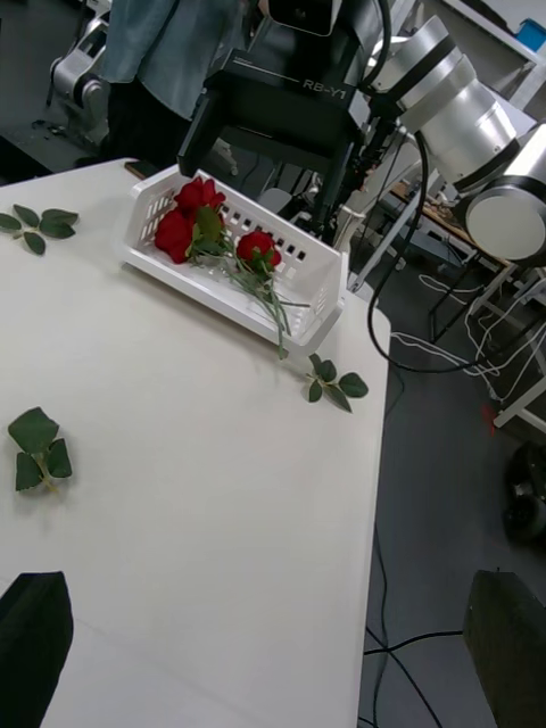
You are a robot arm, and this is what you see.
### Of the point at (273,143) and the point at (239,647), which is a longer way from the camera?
the point at (239,647)

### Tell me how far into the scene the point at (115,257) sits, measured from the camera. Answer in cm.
71.8 cm

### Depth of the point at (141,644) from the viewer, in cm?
35.4 cm

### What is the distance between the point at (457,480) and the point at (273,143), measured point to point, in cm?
209.0 cm

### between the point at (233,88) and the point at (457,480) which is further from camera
the point at (457,480)

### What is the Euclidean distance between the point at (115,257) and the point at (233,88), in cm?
46.9 cm

